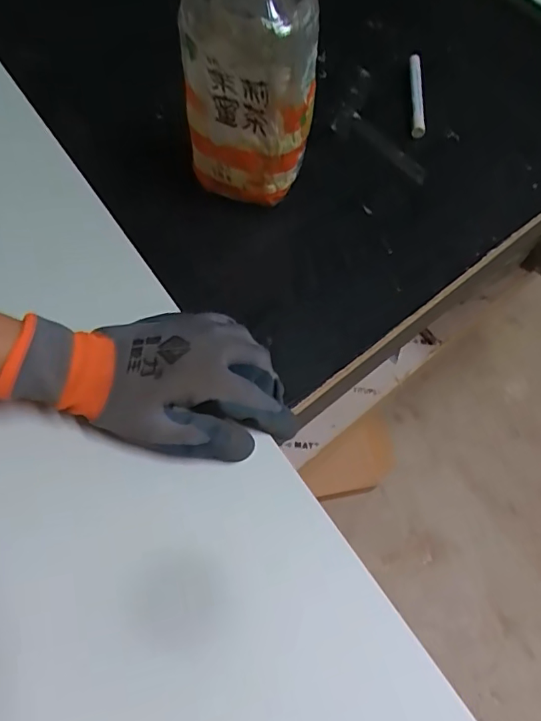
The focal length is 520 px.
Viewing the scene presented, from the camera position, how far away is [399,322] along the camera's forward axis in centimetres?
41.3

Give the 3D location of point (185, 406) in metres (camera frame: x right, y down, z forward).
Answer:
(-0.052, 0.028, 0.317)

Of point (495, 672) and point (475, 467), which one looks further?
point (475, 467)

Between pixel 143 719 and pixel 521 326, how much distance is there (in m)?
1.284

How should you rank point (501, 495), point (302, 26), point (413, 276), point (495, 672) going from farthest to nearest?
point (501, 495) > point (495, 672) > point (413, 276) > point (302, 26)

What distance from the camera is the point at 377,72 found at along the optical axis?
561 mm

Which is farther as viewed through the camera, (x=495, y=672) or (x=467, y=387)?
(x=467, y=387)

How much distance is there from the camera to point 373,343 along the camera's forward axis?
404 millimetres

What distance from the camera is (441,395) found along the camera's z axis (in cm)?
122.9

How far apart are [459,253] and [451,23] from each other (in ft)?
0.943

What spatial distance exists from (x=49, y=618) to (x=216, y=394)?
17.8cm

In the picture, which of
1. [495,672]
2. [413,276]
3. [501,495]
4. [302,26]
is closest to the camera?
[302,26]

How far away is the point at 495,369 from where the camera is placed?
1282 millimetres

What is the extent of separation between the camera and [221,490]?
0.339 m

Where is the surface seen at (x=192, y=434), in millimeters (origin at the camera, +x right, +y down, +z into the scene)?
(-47, 45, 316)

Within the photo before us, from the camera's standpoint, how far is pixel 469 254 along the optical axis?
448 mm

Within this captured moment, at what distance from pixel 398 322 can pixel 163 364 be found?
0.648 feet

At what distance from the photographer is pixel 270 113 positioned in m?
0.365

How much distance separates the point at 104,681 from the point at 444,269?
392 mm

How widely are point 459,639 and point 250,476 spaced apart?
3.117 ft

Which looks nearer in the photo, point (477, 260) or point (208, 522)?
point (208, 522)

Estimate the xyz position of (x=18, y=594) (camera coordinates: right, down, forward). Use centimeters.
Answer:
(-15.9, 14.7, 32.7)

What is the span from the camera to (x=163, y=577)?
33.7cm
